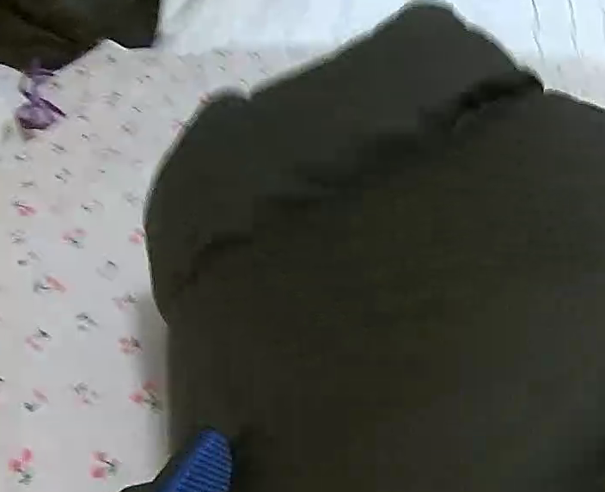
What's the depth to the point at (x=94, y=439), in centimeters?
22 centimeters
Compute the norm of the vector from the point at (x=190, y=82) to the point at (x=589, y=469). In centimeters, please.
46 centimeters
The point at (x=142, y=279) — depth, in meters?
0.30 meters
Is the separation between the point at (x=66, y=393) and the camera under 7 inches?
no
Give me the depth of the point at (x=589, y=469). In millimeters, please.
100 millimeters
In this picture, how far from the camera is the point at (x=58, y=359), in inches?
10 inches
